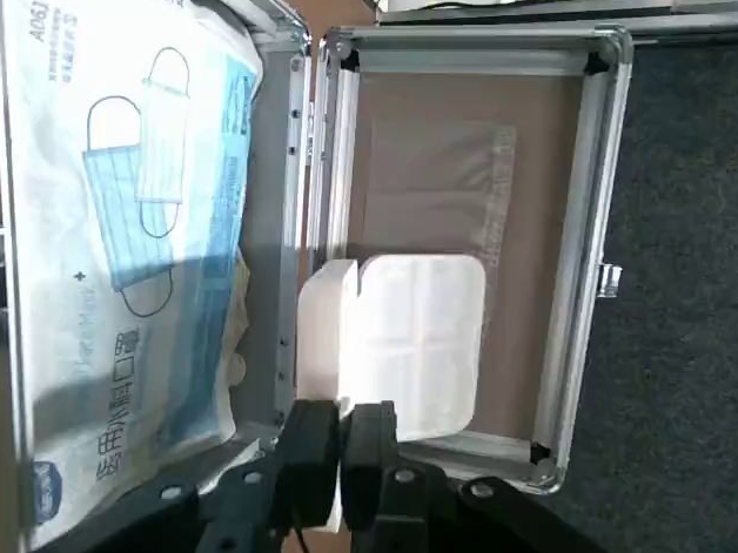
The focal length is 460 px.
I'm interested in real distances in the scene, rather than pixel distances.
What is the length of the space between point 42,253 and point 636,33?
71.0 centimetres

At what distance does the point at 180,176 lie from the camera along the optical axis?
202 millimetres

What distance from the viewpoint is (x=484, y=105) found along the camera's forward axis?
0.867ft

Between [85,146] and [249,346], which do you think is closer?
[85,146]

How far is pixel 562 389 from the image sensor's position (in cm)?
25.3

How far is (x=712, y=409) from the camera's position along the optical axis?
2.118 feet

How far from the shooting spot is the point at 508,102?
10.25 inches

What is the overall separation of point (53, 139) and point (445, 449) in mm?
260

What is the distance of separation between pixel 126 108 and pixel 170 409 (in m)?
0.15

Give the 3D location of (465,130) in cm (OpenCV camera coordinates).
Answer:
(5.7, -8.6, 26.8)

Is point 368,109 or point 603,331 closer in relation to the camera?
point 368,109

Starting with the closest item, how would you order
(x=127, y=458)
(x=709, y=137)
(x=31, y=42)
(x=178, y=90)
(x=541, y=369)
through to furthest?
(x=31, y=42) < (x=178, y=90) < (x=127, y=458) < (x=541, y=369) < (x=709, y=137)

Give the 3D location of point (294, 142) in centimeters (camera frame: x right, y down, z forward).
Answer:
(-4.2, -7.5, 25.7)

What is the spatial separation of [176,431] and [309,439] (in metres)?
0.16

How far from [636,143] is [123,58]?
0.69 metres

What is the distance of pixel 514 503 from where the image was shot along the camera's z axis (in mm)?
92

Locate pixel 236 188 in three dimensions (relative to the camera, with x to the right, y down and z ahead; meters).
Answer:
(-0.069, -0.046, 0.237)

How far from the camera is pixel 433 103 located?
0.897 ft

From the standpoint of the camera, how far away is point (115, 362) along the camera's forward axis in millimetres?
192

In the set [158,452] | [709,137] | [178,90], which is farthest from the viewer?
[709,137]

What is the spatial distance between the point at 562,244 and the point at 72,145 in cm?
23.3

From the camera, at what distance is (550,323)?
0.855 feet
